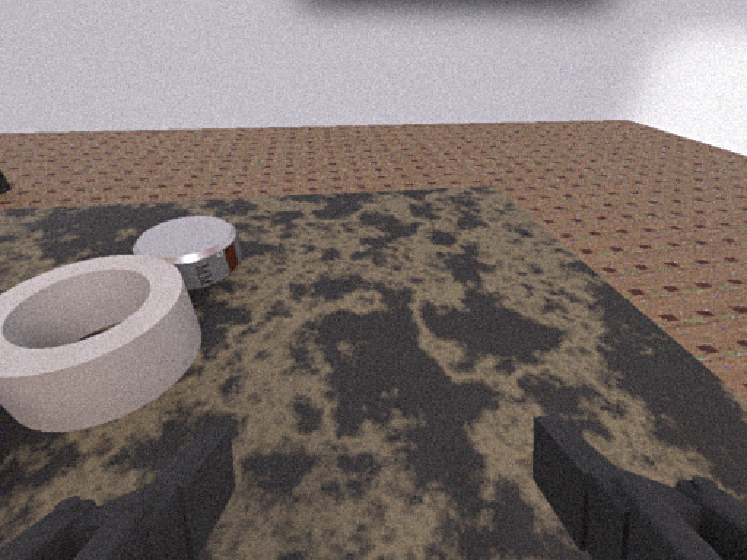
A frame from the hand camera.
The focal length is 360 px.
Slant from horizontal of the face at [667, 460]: 0°
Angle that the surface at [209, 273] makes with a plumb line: 1°
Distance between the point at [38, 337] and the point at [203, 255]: 11.6 centimeters
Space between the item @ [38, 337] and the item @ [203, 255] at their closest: 1.4 centimeters
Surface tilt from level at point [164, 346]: 90°
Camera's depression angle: 36°
